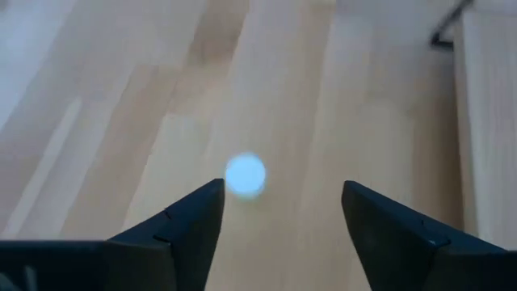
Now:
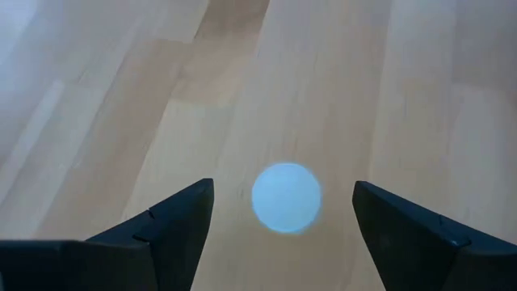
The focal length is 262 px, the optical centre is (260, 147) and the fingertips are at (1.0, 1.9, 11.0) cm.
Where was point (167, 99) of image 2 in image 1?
[163, 114]
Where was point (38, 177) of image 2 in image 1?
[65, 174]
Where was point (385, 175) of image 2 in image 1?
[320, 171]
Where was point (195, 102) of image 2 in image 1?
[184, 117]
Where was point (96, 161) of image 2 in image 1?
[109, 162]
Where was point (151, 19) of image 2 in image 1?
[148, 50]
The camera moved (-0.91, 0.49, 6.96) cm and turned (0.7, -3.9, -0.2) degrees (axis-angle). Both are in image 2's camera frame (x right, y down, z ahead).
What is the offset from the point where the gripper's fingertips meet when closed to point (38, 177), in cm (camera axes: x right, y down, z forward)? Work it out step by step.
In image 1: (65, 174)
Lens distortion: small
With the camera's turn undone = (65, 174) rotated by (-0.7, 3.9, 0.2) degrees = (91, 175)
Shift in x = 91 - 38 = 53 px
Pixels from centre = 91 - 260 = -169 px
Depth = (focal length * move right - pixels from centre * move ahead) / shift = (262 * (-0.91) - (-169) * 6.96) / 53 = (-238.42 - (-1176.24)) / 53 = 937.82 / 53 = 17.7 cm
Right of the camera: about -15.3 cm
Down from the camera: about 2.0 cm
From the fingertips = (right, down, depth) - fingertips = (-15.3, 2.0, 17.7) - (1.0, 1.9, 11.0) = (-16.3, 0.1, 6.7) cm
Would the fingertips close on that exact spot? no
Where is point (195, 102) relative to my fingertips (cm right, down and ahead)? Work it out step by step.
In image 1: (184, 117)
Lens distortion: small
With the camera's turn undone = (184, 117) rotated by (-0.7, 3.9, 0.2) degrees = (203, 120)
Shift in y = 120 - 102 = 18 px
Pixels from centre = 120 - 147 = -27 px
Depth = (focal length * move down - pixels from centre * move ahead) / shift = (262 * 0.49 - (-27) * 6.96) / 18 = (128.38 - (-187.92)) / 18 = 316.3 / 18 = 17.6 cm
Right of the camera = (x - centre x) * depth / focal length = (195 - 260) * 17.6 / 262 = -4.4 cm
Down from the camera = (y - centre y) * depth / focal length = (102 - 147) * 17.6 / 262 = -3.0 cm
From the fingertips = (right, down, depth) - fingertips = (-4.4, -3.0, 17.6) - (1.0, 1.9, 11.0) = (-5.4, -4.9, 6.6) cm
Would the fingertips close on that exact spot? no
